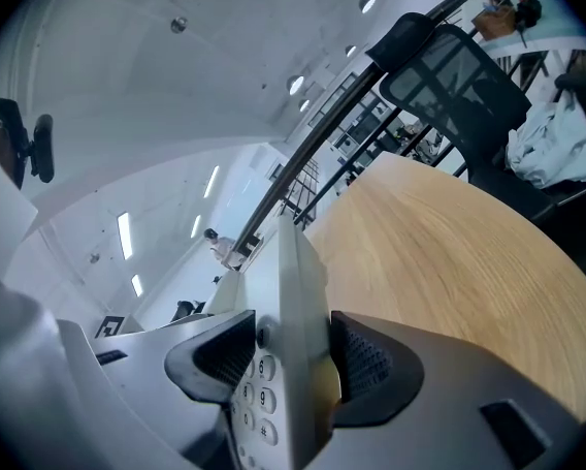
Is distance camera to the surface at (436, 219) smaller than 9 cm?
No.
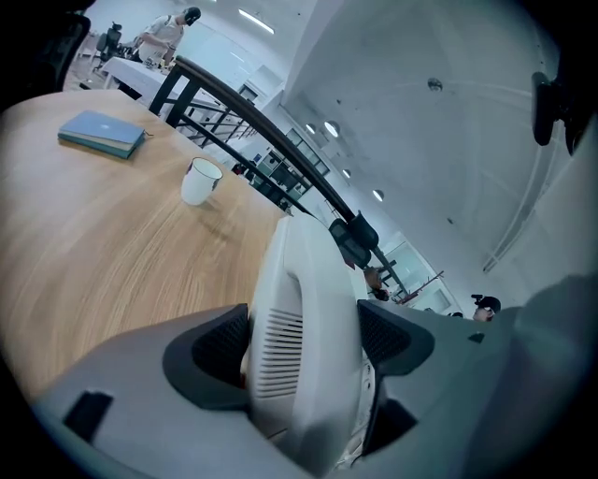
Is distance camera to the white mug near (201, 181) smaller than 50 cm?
Yes.
